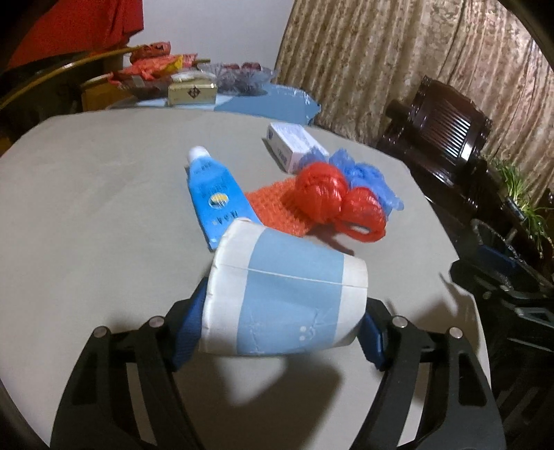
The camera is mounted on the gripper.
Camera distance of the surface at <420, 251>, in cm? 22.5 cm
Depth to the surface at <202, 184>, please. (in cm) 20.4 cm
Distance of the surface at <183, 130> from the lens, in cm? 31.4 cm
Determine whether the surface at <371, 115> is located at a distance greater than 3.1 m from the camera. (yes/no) no
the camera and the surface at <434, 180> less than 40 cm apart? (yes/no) no
